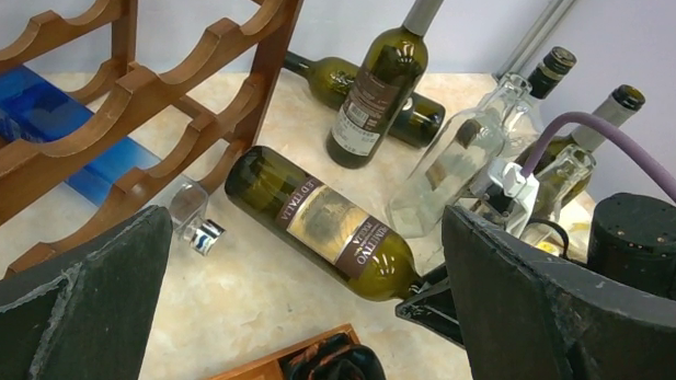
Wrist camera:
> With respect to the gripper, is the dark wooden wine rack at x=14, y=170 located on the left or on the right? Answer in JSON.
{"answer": "left"}
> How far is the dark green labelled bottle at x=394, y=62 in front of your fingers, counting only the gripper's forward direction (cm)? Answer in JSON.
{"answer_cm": 36.8}
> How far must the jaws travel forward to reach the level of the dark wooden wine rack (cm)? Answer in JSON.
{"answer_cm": 7.1}
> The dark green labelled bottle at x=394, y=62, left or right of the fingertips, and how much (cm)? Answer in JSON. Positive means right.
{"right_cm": 10.7}
